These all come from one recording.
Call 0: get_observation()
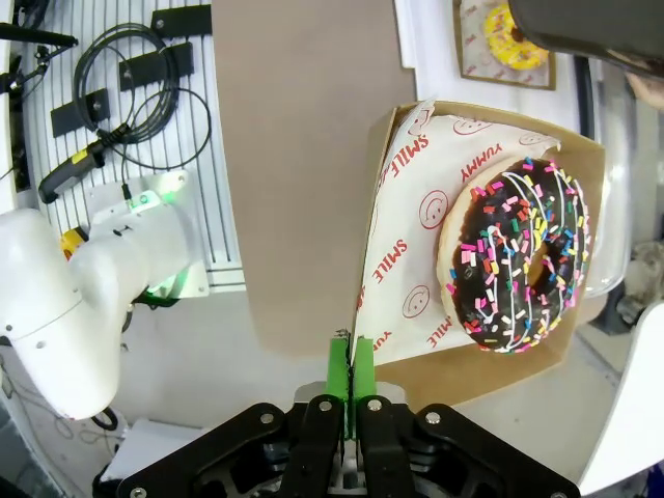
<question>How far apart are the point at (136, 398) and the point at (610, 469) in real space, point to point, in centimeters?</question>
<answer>~208.0 centimetres</answer>
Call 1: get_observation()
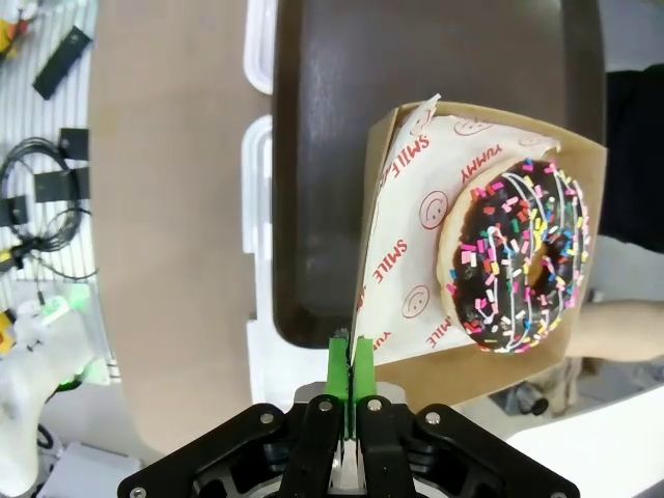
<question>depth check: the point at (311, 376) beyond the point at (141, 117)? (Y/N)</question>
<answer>Y</answer>
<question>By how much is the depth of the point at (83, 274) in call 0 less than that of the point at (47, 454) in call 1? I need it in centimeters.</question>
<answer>125.4 centimetres</answer>
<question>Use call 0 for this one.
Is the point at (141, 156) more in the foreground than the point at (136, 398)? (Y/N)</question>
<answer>Y</answer>
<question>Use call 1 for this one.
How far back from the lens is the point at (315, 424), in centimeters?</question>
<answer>~9.6 centimetres</answer>
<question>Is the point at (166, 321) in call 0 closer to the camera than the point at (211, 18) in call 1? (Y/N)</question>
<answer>N</answer>
